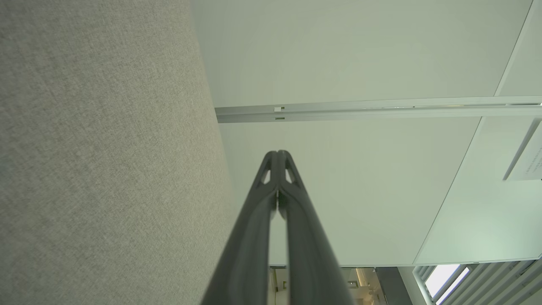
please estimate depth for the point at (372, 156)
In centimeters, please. 76.0 cm
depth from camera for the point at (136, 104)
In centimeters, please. 19.1 cm
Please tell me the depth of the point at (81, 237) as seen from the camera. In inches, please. 5.5 in
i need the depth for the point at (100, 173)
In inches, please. 6.1 in
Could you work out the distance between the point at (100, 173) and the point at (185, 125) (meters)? 0.136 m
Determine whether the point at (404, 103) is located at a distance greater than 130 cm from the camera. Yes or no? No
